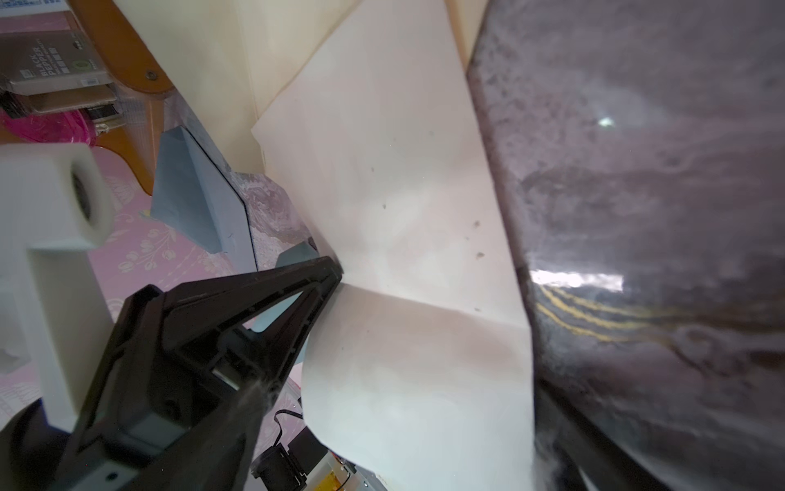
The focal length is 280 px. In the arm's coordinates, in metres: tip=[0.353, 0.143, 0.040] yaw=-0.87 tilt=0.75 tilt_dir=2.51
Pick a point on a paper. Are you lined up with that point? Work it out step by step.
Paper: at (402, 138)
Spot straight below the gripper: (447, 334)
Gap right in the image ≈ -0.024 m
Gap up in the image ≈ 0.071 m
Image right, in the arm's axes = (cos(yaw), sin(yaw)) = (cos(-0.87), sin(-0.87)) = (0.645, -0.764)
Image up, in the arm's axes = (-sin(yaw), cos(yaw)) = (0.764, 0.645)
Move = gap right × image right + gap up × image up = -0.024 × (0.645, -0.764) + 0.071 × (0.764, 0.645) = (0.039, 0.064) m
Target = tip + move = (0.353, 0.143) + (0.039, 0.064) = (0.392, 0.207) m
Length of the move = √(0.039² + 0.064²) = 0.075 m
Lined up (within 0.02 m)? 0.075 ≥ 0.02, so no
